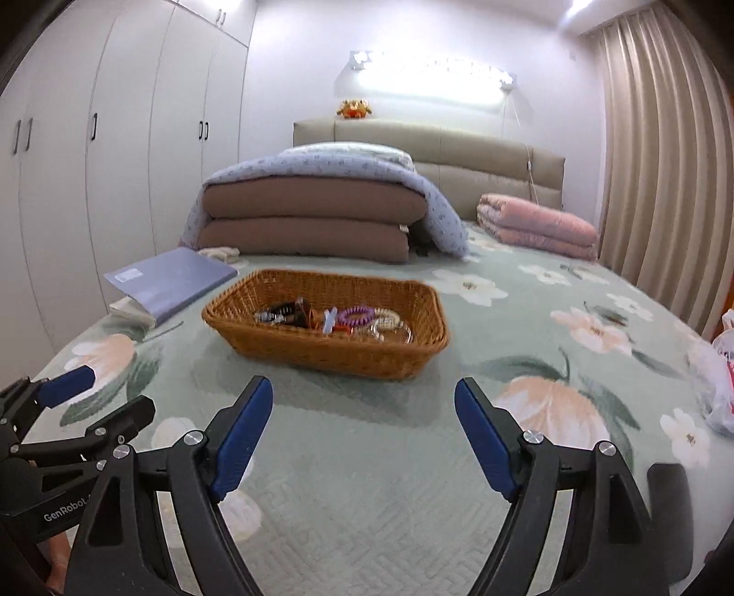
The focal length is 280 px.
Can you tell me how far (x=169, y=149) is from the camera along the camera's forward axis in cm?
106.6

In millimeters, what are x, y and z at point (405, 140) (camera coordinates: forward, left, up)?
(1506, -242, 1012)

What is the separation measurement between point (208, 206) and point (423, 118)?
1.571 metres

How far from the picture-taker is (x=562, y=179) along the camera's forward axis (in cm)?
148.5

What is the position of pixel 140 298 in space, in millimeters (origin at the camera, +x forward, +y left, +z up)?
(367, 383, 12)

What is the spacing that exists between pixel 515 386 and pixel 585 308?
0.438 m

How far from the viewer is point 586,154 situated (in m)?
1.435

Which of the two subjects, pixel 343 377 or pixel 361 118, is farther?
pixel 361 118

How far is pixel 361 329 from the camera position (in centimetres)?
35.3

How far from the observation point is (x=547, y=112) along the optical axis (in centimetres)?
137.9

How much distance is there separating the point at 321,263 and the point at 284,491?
567 millimetres

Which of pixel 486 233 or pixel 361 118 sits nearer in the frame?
pixel 486 233

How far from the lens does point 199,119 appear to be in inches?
48.10

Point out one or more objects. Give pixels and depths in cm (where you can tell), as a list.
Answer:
- pink blanket [537, 225]: 109.3 cm
- purple coil band [357, 315]
- plastic bag [723, 367]
- lilac folder [175, 275]: 46.8 cm
- brown wicker basket [330, 358]: 29.3 cm

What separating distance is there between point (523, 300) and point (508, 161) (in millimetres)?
1427

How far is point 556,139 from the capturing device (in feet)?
4.775

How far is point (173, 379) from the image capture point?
270 millimetres

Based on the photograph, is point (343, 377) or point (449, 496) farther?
point (343, 377)
